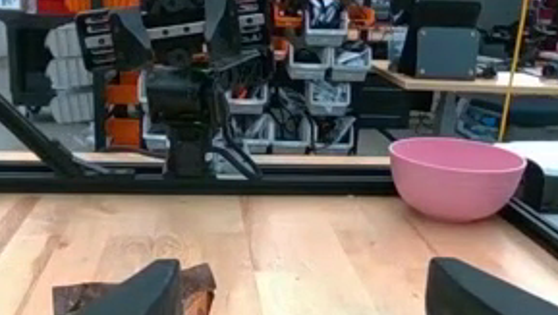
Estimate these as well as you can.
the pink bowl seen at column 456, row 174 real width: 5.2 in.
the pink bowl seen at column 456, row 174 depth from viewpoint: 25.7 in.
